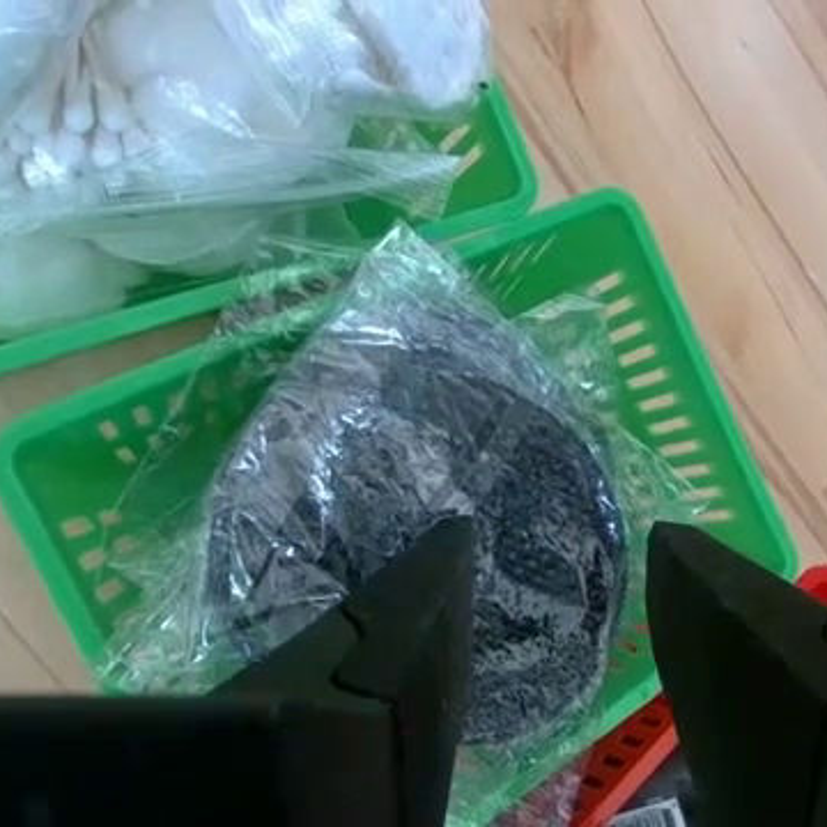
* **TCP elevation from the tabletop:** 4.4 inches
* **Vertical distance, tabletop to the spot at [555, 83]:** 0.0 inches
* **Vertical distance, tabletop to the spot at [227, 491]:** 2.7 inches
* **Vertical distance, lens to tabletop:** 8.3 inches
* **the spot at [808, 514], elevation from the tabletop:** 0.0 inches
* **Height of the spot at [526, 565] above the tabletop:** 2.8 inches
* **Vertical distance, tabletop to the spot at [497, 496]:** 2.8 inches
